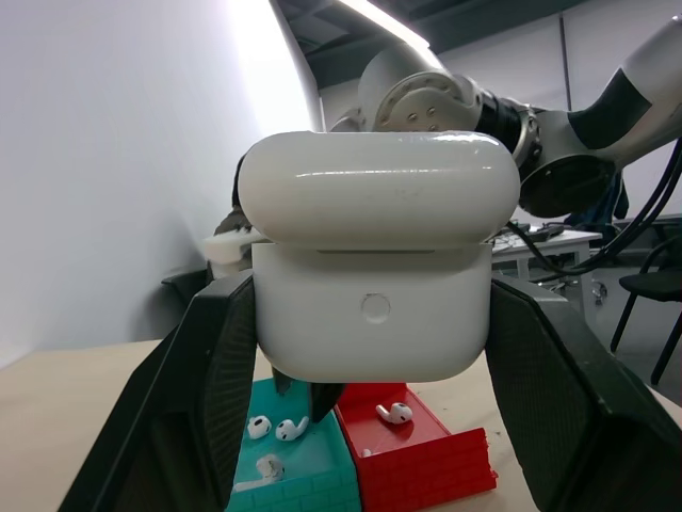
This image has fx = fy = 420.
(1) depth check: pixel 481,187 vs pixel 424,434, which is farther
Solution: pixel 424,434
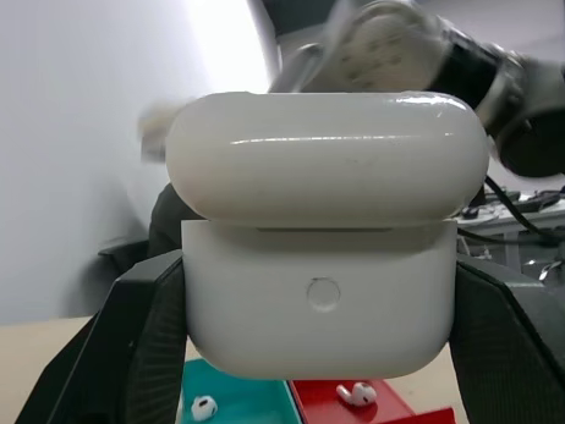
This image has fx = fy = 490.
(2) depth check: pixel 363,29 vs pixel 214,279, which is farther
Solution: pixel 363,29
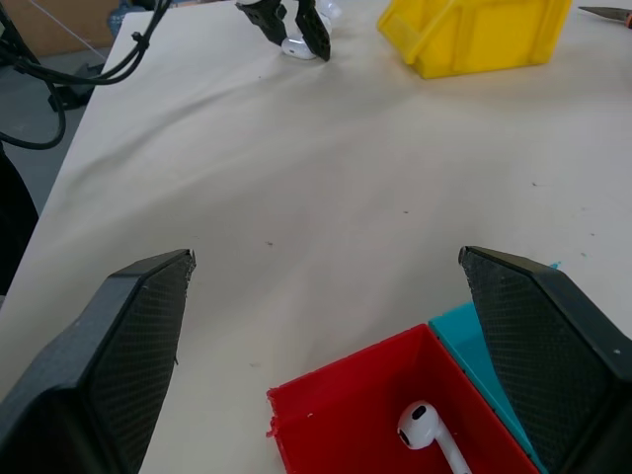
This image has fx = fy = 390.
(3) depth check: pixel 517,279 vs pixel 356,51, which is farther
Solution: pixel 356,51
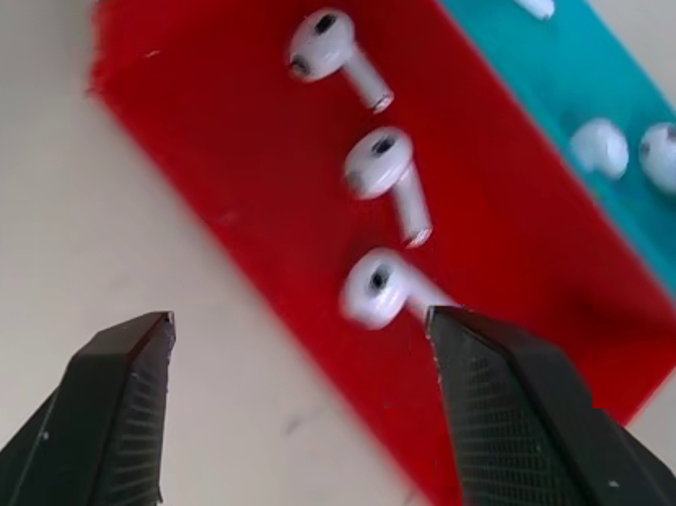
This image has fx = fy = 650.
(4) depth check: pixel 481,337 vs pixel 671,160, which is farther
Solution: pixel 671,160
